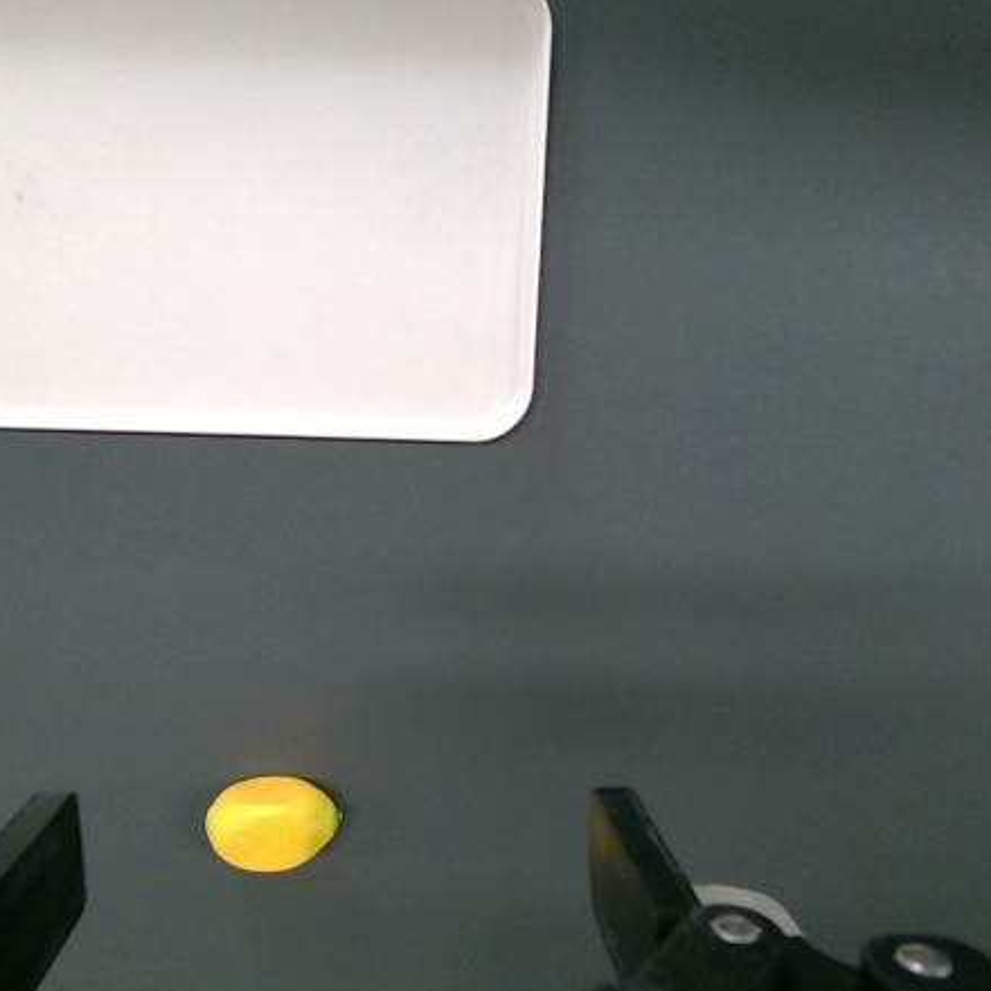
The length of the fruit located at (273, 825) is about 84 mm.
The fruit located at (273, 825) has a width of 57 mm.
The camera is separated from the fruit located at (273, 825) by 541 mm.
